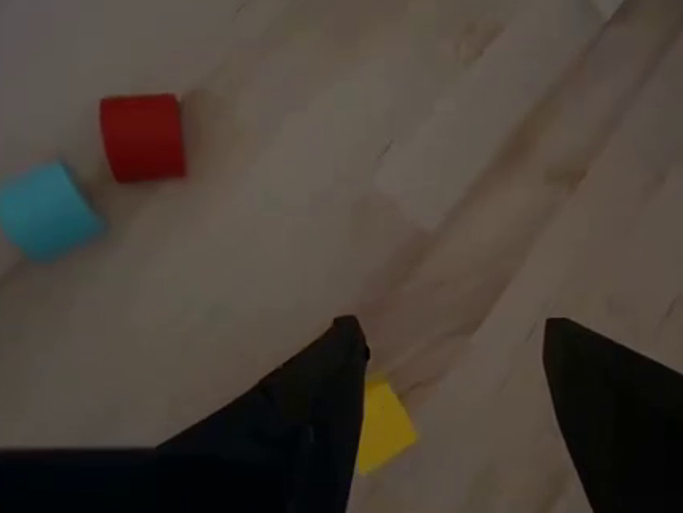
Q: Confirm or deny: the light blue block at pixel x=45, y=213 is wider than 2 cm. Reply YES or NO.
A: YES
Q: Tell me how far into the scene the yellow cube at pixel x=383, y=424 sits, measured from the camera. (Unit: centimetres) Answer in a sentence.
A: The yellow cube at pixel x=383, y=424 is at a depth of 22.4 cm.
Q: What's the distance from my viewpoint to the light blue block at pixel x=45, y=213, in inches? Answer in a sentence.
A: Measured from the camera, the light blue block at pixel x=45, y=213 is 8.1 in away.
